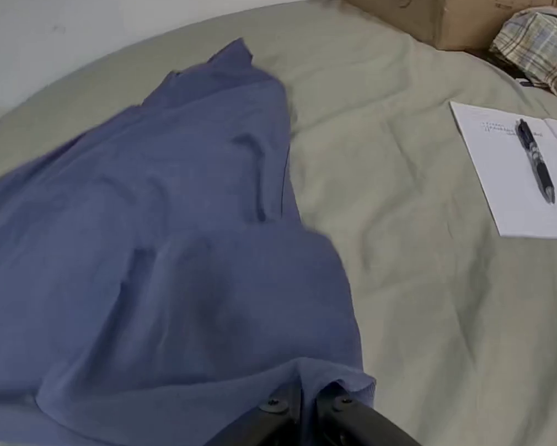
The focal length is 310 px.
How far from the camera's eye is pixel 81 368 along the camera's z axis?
189 millimetres

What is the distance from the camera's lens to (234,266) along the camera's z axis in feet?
0.754

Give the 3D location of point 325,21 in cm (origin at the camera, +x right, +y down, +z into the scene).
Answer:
(9.8, -48.2, 64.7)

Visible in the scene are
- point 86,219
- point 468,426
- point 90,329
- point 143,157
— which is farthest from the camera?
point 143,157

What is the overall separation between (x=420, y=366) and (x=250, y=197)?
0.623 ft

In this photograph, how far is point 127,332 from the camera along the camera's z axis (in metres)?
0.207

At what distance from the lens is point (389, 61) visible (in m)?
0.445

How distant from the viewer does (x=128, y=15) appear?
805mm

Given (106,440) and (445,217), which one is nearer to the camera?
(106,440)

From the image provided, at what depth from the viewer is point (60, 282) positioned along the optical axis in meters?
0.245

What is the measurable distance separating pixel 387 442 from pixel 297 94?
1.329ft

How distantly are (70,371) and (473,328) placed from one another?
11.54 inches

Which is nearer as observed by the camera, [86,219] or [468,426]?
[468,426]

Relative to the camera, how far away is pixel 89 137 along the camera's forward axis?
0.386 metres

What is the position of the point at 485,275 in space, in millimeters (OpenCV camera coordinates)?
(152, 37, 195)

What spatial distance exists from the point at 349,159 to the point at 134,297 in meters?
0.228

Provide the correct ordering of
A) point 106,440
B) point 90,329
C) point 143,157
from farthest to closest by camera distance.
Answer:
point 143,157, point 90,329, point 106,440

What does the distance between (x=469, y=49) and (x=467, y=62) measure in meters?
0.089

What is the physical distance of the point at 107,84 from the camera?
2.004 feet

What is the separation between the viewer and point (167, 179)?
302mm

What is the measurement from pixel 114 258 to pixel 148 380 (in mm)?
115

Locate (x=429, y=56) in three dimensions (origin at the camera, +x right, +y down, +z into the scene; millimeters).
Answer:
(253, -297, 455)

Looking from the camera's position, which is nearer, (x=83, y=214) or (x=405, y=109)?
(x=83, y=214)
